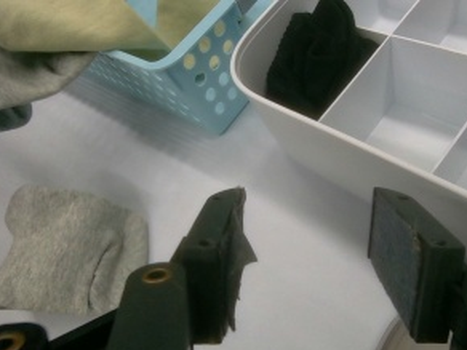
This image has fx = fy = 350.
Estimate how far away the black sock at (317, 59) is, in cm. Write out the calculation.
Physical span ≈ 4.8 cm
Endpoints: (284, 32), (347, 83)
Apparent span = √((347 - 284)² + (83 - 32)²) = 81 px
Distance = focal length · physical span / apparent span = 350 · 4.8 / 81 = 20.7 cm
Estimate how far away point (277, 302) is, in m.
0.20
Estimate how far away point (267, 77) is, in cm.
20.8
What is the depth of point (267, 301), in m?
0.20
